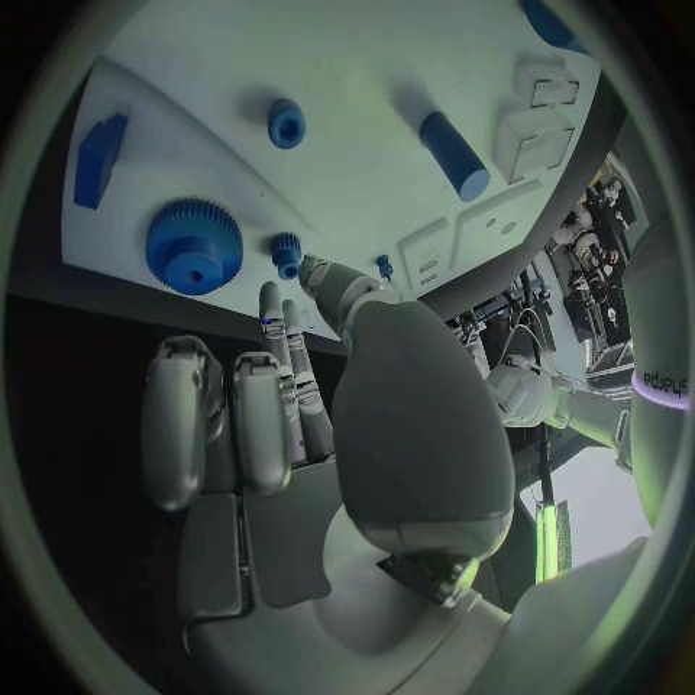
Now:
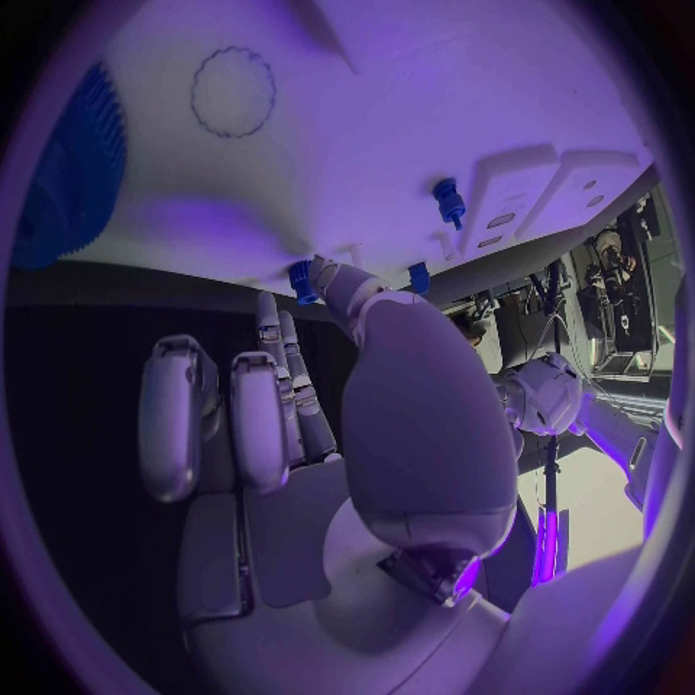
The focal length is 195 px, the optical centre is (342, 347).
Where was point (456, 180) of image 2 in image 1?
[388, 255]
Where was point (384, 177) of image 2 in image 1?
[347, 263]
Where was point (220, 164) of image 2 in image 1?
[275, 266]
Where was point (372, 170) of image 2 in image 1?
[340, 262]
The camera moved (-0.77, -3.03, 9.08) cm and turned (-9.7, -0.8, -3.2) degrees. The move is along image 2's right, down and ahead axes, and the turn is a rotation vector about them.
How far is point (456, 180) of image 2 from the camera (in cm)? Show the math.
Same point in image 1: (388, 255)
Lens distortion: too large to triangulate
Estimated depth ≈ 8.0 cm
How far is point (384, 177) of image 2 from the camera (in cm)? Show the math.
Same point in image 1: (347, 263)
Lens distortion: too large to triangulate
Estimated depth ≈ 7.5 cm
